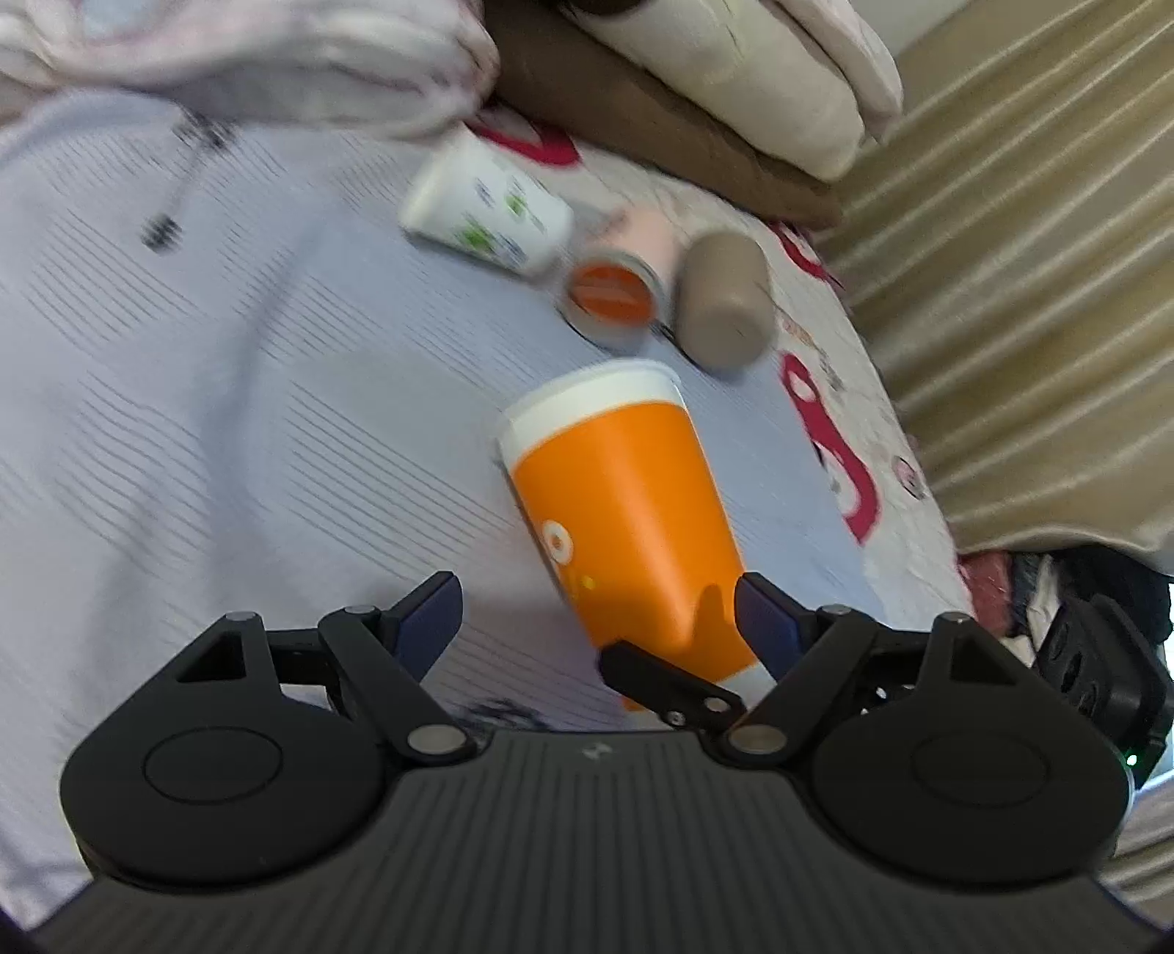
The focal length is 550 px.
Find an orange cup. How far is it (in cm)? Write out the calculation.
Location: (601, 452)
Opposite edges: (555, 575), (725, 516)
Size in pixels = sqrt((725 - 555)^2 + (575 - 516)^2) = 180 px
Real size: about 6.7 cm
Depth = focal length * real size / size in pixels = 550 * 6.7 / 180 = 20.5 cm
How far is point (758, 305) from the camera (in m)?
0.359
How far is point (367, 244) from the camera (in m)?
0.259
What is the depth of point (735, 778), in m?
0.053
